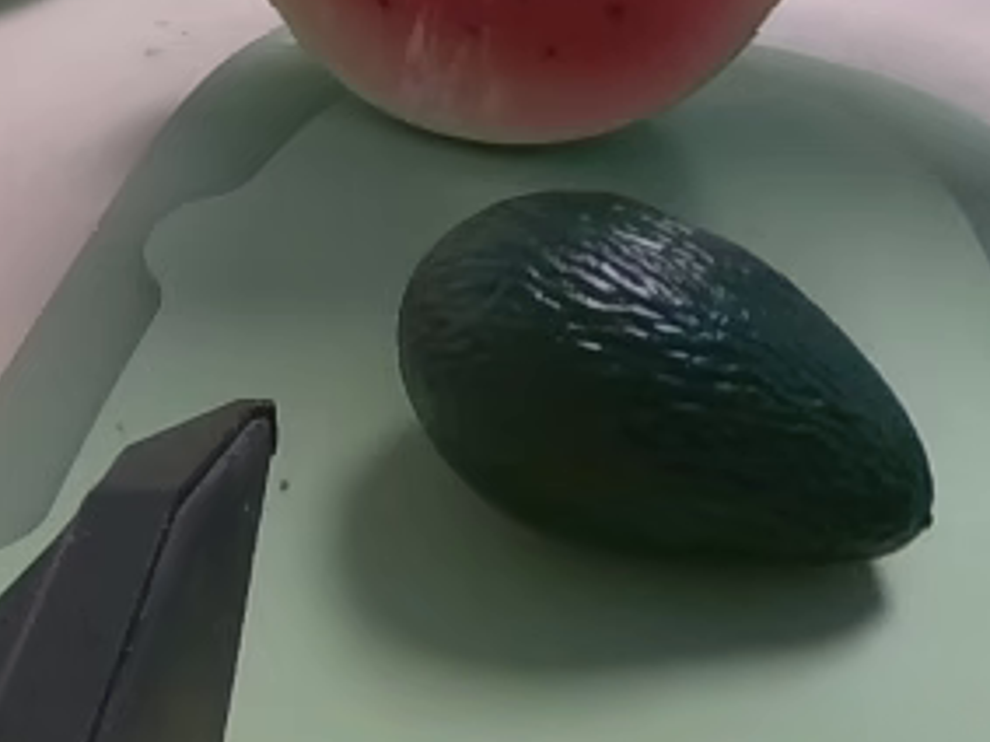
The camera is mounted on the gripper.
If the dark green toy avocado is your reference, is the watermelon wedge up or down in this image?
Up
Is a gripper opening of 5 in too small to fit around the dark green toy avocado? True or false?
False
